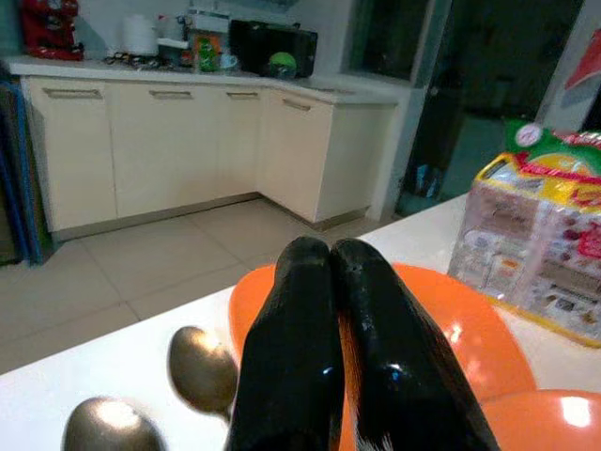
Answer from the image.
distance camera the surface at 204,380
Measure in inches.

9.9 inches

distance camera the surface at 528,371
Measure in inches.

10.9 inches

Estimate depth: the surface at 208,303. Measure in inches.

12.9 inches

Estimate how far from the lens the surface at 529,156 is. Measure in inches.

15.3 inches

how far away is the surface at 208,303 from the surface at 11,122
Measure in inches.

52.3 inches

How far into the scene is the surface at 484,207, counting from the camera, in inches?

14.2 inches

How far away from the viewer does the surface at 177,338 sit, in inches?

10.7 inches

